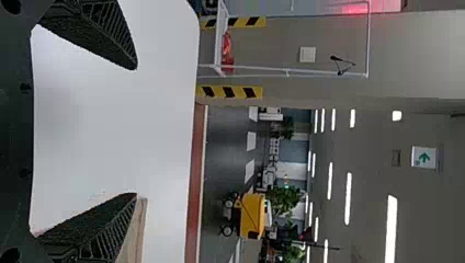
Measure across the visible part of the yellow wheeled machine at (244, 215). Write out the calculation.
True size ~ 74.2 cm
Edges: (242, 237), (246, 194)
Apparent size = sqrt((246 - 242)**2 + (237 - 194)**2) = 43 px
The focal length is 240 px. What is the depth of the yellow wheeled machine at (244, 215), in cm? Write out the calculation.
Distance = focal length * true size / apparent size = 240 * 74.2 / 43 = 414.1 cm
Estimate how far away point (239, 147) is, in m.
5.757
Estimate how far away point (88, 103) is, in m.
0.258
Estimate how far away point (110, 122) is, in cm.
29.0
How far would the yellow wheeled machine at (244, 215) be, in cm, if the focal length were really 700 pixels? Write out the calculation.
Distance = focal length * true size / apparent size = 700 * 74.2 / 43 = 1207.9 cm
